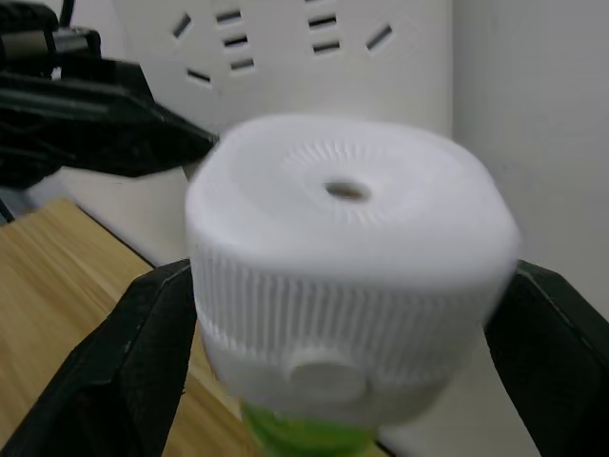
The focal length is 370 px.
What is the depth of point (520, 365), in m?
0.074
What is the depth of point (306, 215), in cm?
6.7
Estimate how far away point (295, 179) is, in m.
0.077
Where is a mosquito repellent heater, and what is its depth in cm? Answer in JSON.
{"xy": [307, 202], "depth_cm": 7.0}
